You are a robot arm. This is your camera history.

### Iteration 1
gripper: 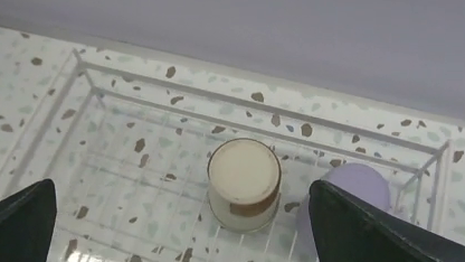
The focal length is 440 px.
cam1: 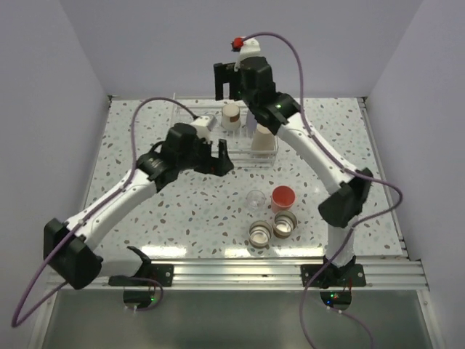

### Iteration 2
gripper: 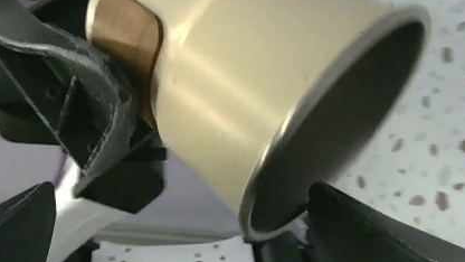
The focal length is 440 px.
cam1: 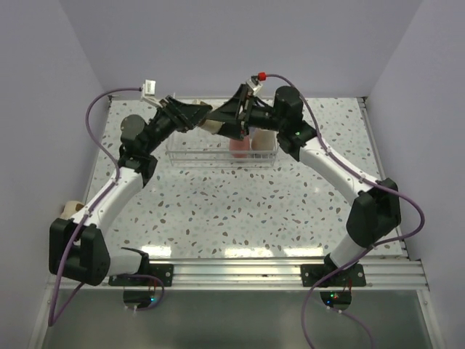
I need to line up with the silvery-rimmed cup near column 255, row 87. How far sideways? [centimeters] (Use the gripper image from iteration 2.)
right 1.6cm
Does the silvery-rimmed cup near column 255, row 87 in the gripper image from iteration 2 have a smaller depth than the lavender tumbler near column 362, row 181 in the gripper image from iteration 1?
yes
